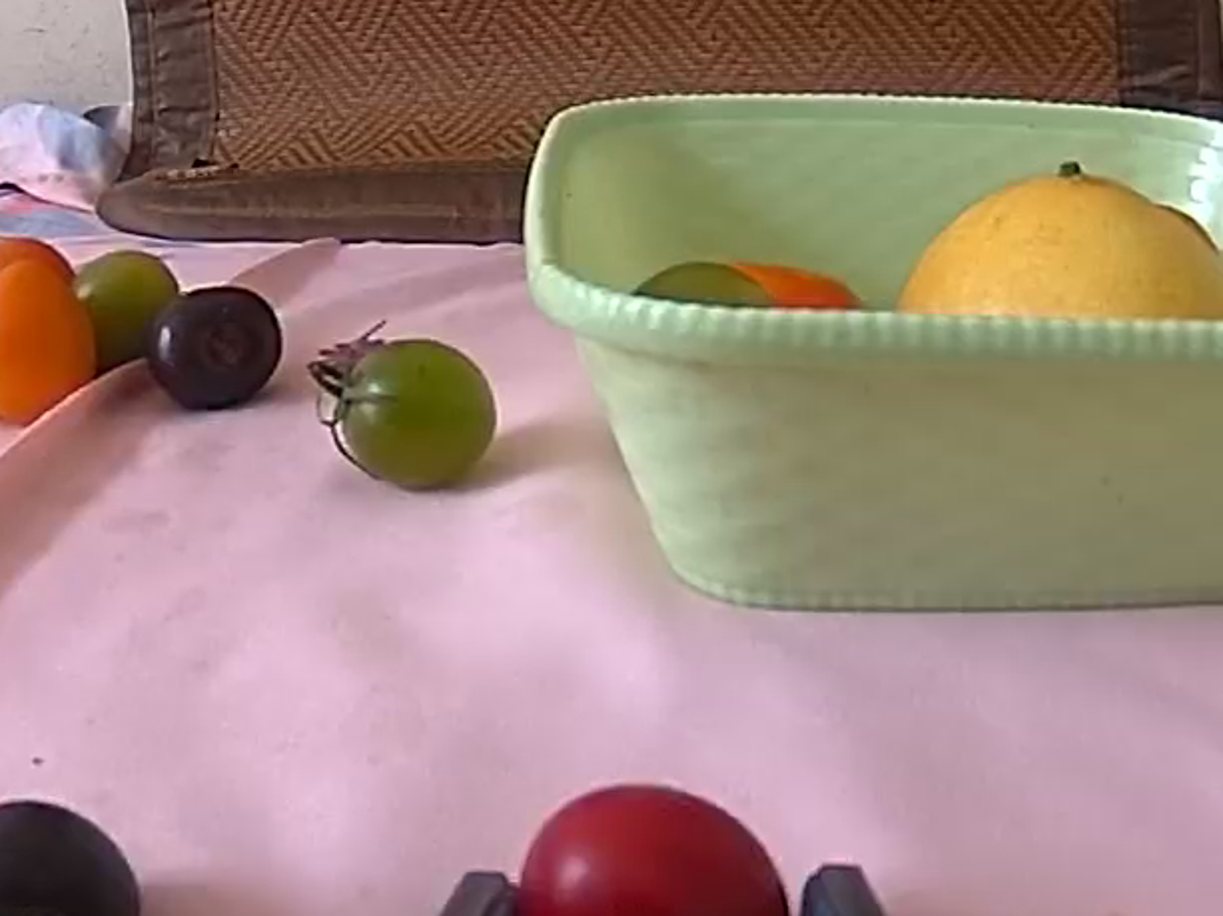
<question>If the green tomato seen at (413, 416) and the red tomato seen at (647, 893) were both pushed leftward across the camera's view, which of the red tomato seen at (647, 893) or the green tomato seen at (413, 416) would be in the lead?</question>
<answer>the green tomato</answer>
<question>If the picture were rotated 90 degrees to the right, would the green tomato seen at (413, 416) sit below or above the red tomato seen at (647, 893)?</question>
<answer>above</answer>
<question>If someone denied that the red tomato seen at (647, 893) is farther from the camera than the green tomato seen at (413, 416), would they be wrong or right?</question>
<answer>right</answer>
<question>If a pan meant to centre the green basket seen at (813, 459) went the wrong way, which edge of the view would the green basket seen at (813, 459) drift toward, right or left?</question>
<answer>right</answer>
